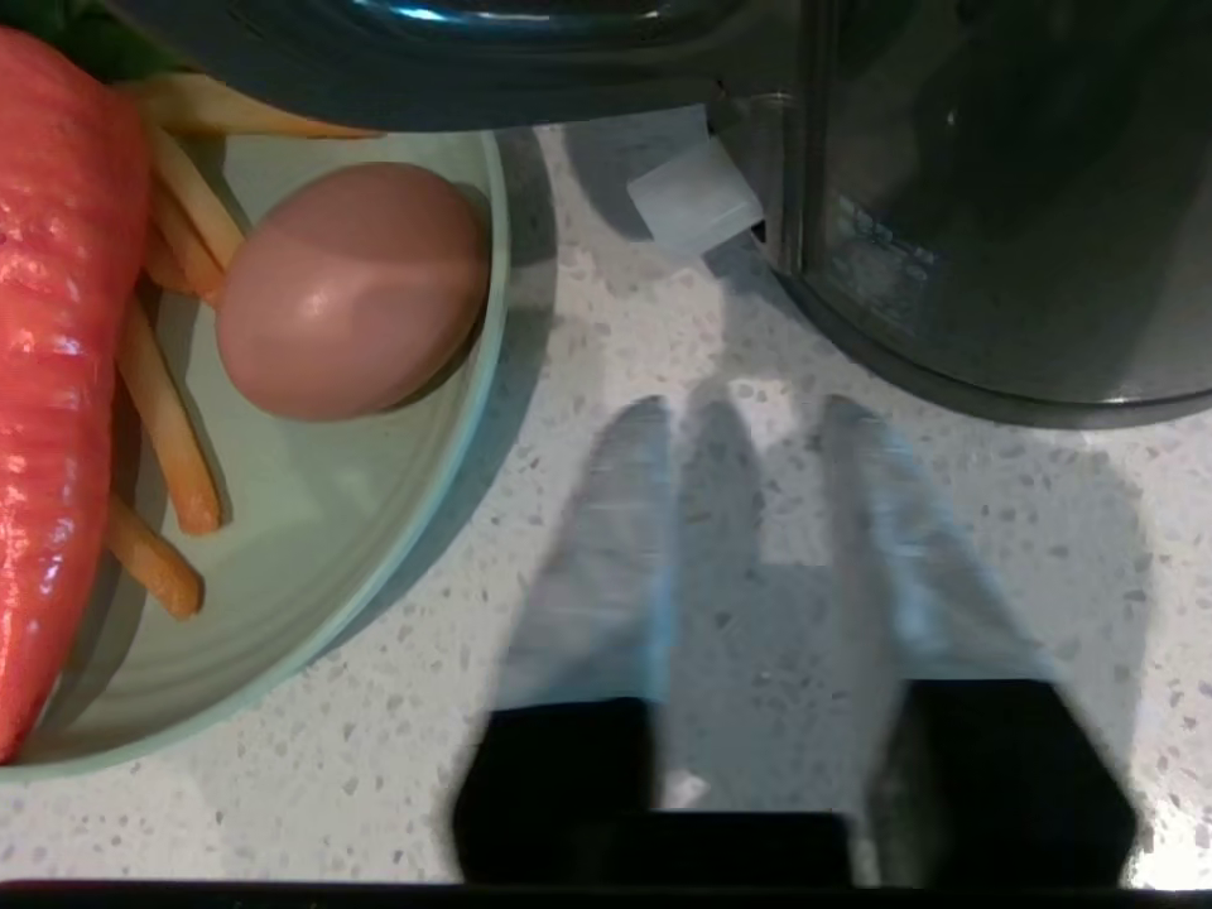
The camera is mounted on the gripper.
Check whether the egg located at x=349, y=292 measures more than 0.1 m from side to side. Yes or no? no
Quick one: the kettle located at x=1061, y=229 or the carrot located at x=27, y=380, which is farther out from the camera? Answer in a sentence. Looking at the carrot located at x=27, y=380 and the kettle located at x=1061, y=229, the one further back is the carrot.
In this picture, how far from the camera is the pale green plate located at x=317, y=539 (m)? Roughly is fine. Answer in a sentence. The pale green plate located at x=317, y=539 sits 0.19 m from the camera.
